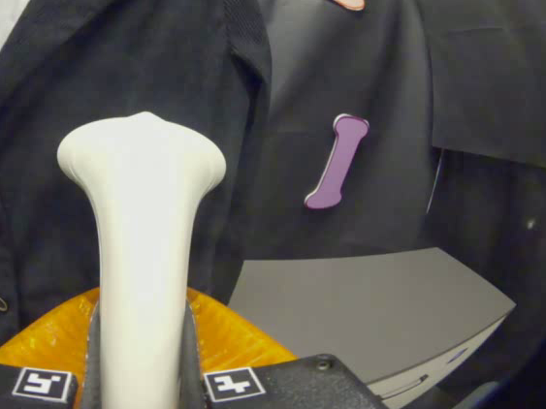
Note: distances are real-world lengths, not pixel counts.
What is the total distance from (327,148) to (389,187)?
280 mm

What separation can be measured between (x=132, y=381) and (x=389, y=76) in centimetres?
97.4

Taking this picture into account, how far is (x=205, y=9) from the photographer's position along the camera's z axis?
0.21 metres

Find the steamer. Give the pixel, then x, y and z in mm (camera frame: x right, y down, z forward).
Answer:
(141, 276), at (-48, 33, 110)

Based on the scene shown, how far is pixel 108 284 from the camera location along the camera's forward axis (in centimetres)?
10.8

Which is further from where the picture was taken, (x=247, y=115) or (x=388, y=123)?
(x=388, y=123)

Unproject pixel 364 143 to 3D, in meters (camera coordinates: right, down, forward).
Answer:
(0.285, -0.188, 0.894)

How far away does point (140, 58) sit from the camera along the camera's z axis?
19.3 centimetres

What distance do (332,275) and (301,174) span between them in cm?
39.2

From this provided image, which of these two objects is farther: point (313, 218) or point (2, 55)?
point (313, 218)

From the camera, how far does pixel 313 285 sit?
1.512ft

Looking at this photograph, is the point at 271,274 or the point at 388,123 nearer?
the point at 271,274

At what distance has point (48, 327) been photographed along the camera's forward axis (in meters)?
0.09

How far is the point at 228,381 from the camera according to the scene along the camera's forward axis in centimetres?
7.4

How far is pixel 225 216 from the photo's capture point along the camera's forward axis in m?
0.27

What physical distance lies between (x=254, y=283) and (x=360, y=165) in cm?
61.1

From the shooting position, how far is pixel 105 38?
17.6 centimetres

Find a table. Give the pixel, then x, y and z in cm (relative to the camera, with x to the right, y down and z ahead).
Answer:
[370, 306], at (15.8, 16.8, 41.7)

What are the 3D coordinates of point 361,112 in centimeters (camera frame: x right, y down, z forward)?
(26.8, -27.2, 82.7)

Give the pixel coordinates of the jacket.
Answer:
(60, 132)
